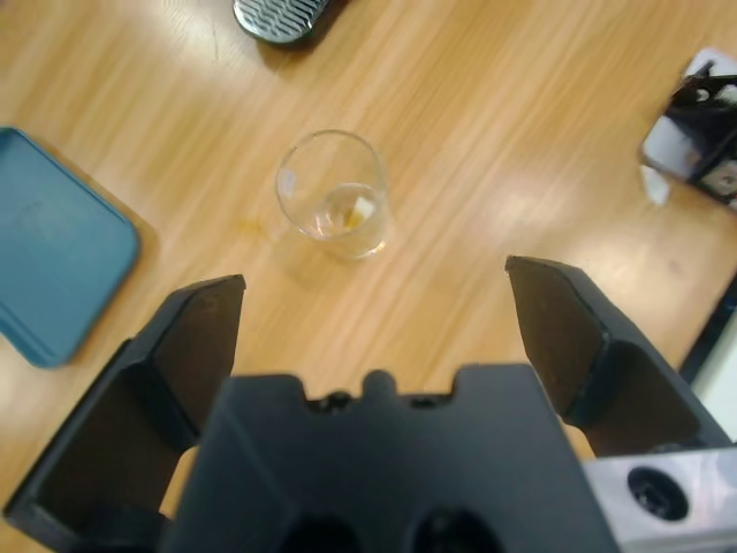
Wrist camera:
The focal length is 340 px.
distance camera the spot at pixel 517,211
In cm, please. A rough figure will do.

28 centimeters

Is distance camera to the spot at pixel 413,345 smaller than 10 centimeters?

no

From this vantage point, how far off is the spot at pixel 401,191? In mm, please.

300 millimeters

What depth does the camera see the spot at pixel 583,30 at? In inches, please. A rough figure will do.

11 inches

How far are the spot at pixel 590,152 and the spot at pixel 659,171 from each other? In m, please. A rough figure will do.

0.05 meters

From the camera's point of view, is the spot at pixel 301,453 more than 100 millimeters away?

no

